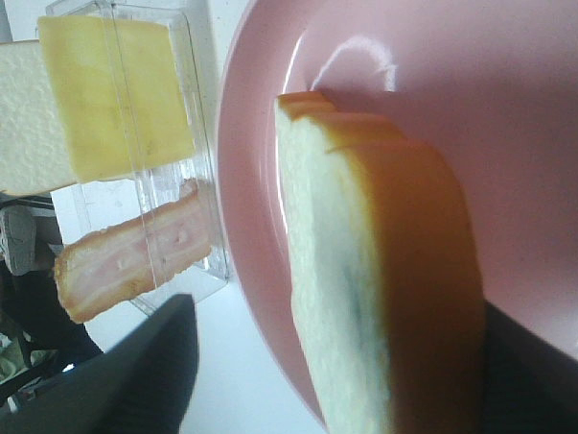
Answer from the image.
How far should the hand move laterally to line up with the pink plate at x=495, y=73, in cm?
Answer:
That's 5.8 centimeters to the right.
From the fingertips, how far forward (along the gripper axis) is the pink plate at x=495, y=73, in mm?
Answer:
Still 46 millimeters.
